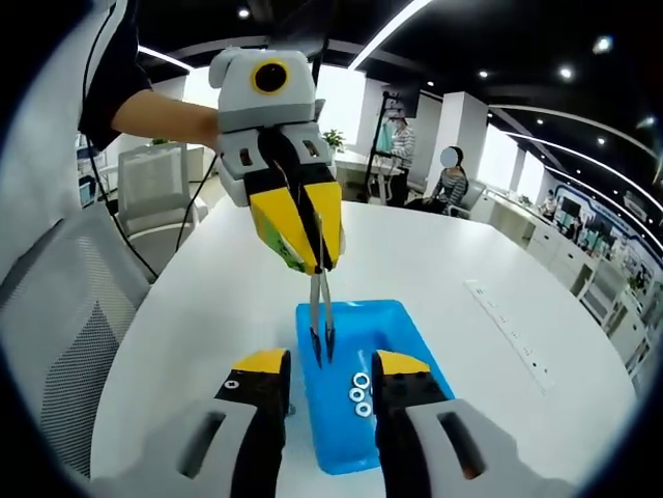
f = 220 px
Tell me the distance between the point at <346, 127> and the white power strip at <507, 321>. [centimeters] Round it. approx. 433 centimeters
please estimate depth for the point at <347, 388>
[centimeters] Round it. approx. 19 centimeters
How far away does the container at <398, 331> sit from the point where this was shot (centimeters)? Round it. approx. 24 centimeters
